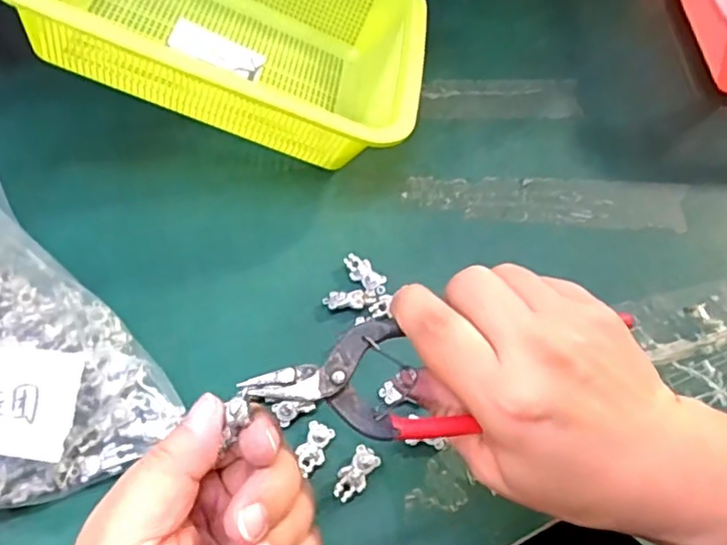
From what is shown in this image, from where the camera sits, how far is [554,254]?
0.402 m

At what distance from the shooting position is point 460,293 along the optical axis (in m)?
0.238

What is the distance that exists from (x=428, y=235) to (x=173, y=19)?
0.250m

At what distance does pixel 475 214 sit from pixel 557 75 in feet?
0.541

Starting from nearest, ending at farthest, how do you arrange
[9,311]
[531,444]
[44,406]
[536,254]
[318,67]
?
[531,444]
[44,406]
[9,311]
[536,254]
[318,67]

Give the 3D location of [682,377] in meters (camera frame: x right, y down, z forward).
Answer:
(0.186, 0.061, 0.357)

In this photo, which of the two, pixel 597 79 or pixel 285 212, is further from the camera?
pixel 597 79

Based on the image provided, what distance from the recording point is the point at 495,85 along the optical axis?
498mm

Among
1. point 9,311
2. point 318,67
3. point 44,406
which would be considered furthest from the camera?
point 318,67

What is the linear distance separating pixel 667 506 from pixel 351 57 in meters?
0.418

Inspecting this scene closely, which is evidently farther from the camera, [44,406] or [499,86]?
[499,86]

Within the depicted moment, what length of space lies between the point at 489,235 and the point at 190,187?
0.713 feet

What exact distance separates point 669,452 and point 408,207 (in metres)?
0.250

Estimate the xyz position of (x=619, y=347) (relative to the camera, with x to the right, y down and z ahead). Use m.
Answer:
(0.097, 0.028, 0.232)

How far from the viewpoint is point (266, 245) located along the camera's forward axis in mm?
418

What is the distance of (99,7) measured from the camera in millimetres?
433

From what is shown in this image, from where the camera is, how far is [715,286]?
391 millimetres

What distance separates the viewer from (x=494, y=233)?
412 millimetres

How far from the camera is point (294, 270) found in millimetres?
406

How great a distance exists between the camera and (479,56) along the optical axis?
50.9 centimetres

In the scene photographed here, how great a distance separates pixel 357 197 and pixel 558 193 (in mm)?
143

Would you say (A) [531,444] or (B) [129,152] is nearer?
(A) [531,444]

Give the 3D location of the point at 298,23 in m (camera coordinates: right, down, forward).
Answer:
(-0.054, -0.207, 0.509)
